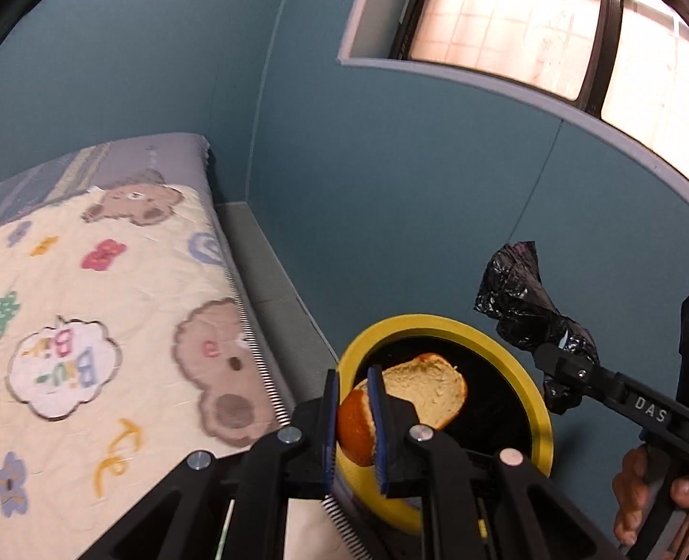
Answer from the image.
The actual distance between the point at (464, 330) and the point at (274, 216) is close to 107.8 cm.
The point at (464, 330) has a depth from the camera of 35.9 cm.
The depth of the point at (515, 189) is 37.2 cm.
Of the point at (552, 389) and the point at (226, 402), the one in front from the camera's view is the point at (552, 389).
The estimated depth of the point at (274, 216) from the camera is 126.5 cm.
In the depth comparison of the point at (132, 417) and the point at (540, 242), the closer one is the point at (132, 417).
